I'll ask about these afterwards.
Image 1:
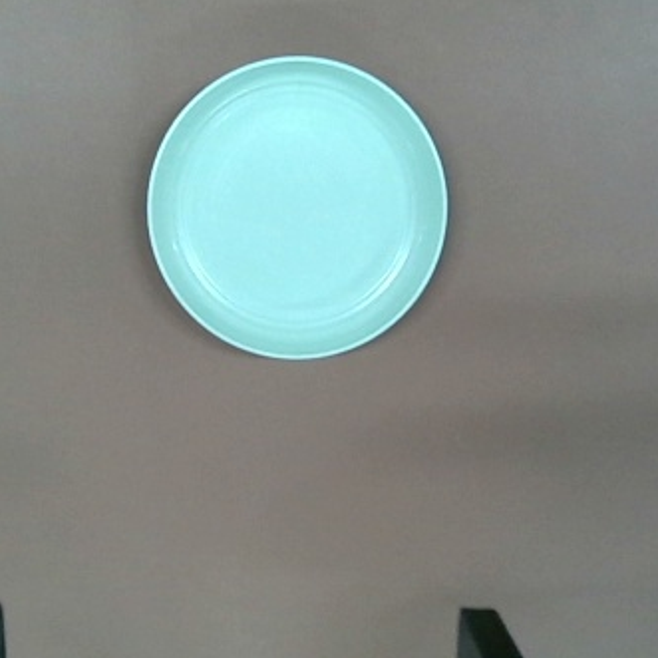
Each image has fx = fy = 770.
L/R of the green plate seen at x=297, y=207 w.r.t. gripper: right
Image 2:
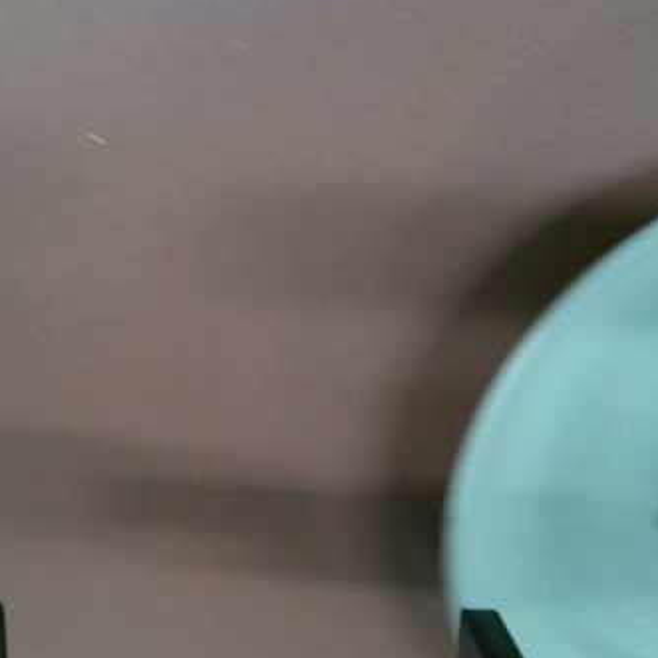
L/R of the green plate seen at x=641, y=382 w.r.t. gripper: right
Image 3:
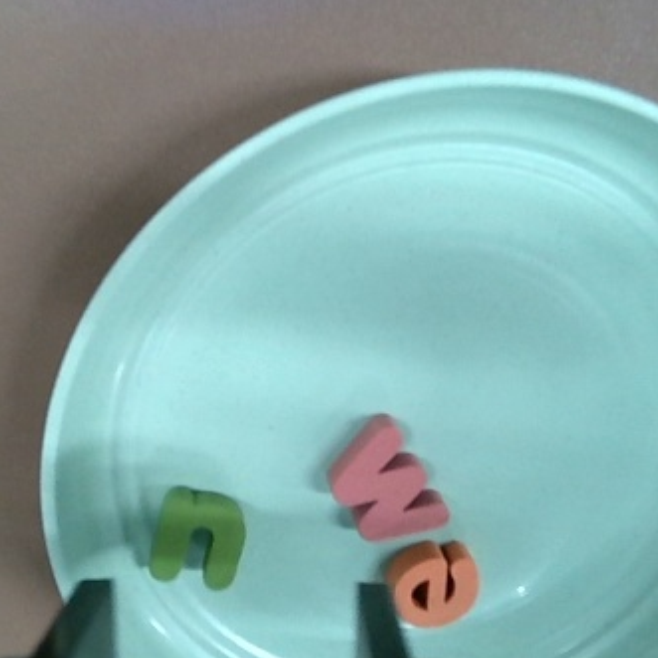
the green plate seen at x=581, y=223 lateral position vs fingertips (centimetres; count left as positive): -8
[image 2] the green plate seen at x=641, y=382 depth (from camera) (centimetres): 21
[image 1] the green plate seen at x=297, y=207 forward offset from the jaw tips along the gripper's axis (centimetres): 38
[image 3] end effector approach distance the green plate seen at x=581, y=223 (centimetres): 3
